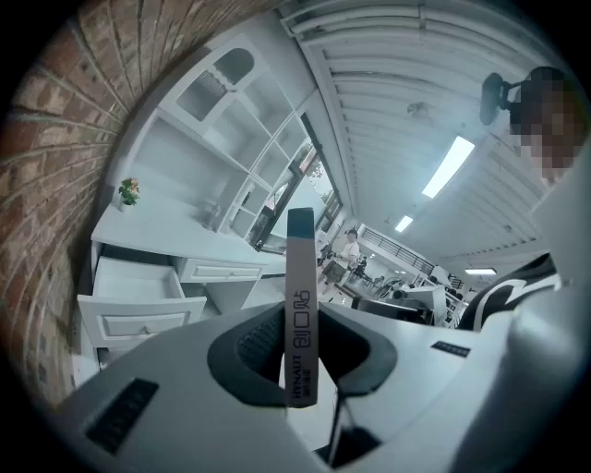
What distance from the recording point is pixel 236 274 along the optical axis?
0.831 meters

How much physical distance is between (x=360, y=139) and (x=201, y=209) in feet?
8.390

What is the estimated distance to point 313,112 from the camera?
64.71 inches

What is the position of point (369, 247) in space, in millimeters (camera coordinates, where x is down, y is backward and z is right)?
(468, -5019, 2810)

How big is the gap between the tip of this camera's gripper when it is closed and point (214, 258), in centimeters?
68.9

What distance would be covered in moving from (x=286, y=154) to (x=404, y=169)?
2.159m

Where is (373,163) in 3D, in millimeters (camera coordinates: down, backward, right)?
(-1386, -2346, 1488)

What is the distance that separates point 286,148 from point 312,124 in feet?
3.998

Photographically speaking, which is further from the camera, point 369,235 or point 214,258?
point 369,235

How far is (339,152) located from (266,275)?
2.762 meters

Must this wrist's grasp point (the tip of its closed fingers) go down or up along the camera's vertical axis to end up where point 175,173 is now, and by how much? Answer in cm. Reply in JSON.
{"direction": "up", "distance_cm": 50.6}

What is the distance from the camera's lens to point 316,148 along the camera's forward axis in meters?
2.301

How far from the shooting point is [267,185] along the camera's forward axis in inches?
44.46

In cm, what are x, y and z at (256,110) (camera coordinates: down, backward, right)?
(-106.4, -92.8, -34.7)

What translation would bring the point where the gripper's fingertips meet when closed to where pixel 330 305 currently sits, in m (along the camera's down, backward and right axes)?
(-0.001, 0.014, 0.017)

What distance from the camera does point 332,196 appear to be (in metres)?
3.843

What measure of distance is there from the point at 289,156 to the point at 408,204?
3.031 metres

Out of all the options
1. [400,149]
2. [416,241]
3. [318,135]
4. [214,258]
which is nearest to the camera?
[214,258]

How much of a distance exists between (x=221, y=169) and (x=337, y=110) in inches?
71.60

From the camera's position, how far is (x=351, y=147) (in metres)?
2.297

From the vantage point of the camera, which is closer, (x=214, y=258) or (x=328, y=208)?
(x=214, y=258)

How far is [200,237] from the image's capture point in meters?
0.740

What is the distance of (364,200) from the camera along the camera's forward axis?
378.2 cm

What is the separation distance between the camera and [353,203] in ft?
13.807

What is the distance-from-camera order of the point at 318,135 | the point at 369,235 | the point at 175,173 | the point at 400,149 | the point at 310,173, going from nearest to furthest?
the point at 175,173, the point at 400,149, the point at 318,135, the point at 310,173, the point at 369,235

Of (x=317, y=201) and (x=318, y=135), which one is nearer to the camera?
(x=318, y=135)

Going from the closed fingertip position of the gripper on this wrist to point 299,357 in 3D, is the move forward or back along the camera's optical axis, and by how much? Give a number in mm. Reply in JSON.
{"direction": "back", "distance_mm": 32}
